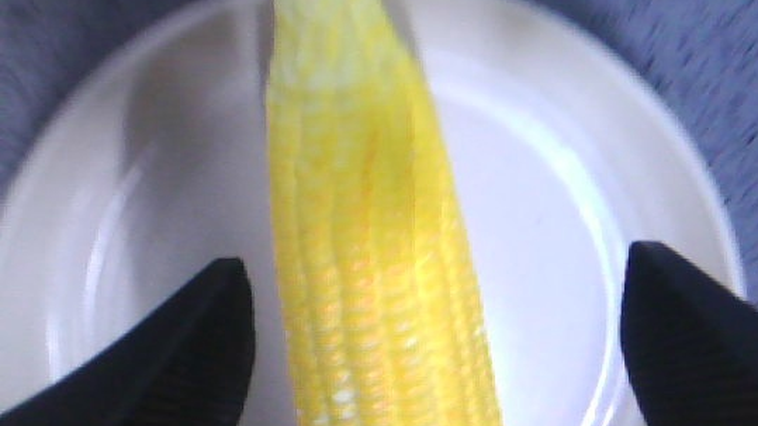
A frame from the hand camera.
The planar move that aligns the end effector with the corn cob at 391,376 is 0.8cm to the left and 2.8cm down.
Measured along the approach axis, the fingertips are short of the corn cob at 391,376 by 1.2cm.
